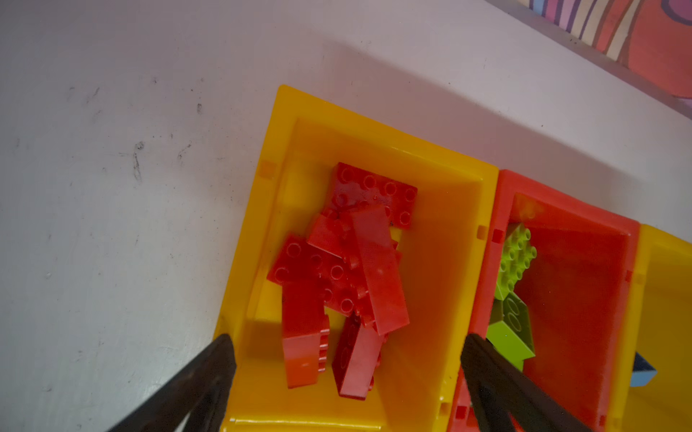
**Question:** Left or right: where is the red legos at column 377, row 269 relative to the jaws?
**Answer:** Right

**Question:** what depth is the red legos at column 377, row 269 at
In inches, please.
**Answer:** 5.1 in

